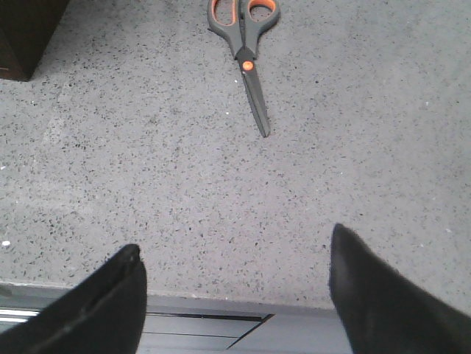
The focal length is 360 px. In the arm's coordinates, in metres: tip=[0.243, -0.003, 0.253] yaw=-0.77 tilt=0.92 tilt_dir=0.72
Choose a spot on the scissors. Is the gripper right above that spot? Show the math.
Scissors: at (243, 33)
Spot straight below the gripper: (220, 334)
Offset right in the picture: about 0.022 m
Offset up in the picture: about 0.285 m
Picture right, in the arm's axes = (cos(yaw), sin(yaw)) = (cos(-0.77), sin(-0.77)) = (0.718, -0.696)
Picture up, in the arm's axes = (-sin(yaw), cos(yaw)) = (0.696, 0.718)
Move = offset right * picture right + offset up * picture up = 0.022 * (0.718, -0.696) + 0.285 * (0.696, 0.718) = (0.214, 0.189) m
Goal = tip + move = (0.243, -0.003) + (0.214, 0.189) = (0.457, 0.186) m
Distance to move = sqrt(0.214^2 + 0.189^2) = 0.286 m
Lined up (within 0.02 m)? 0.286 >= 0.02, so no
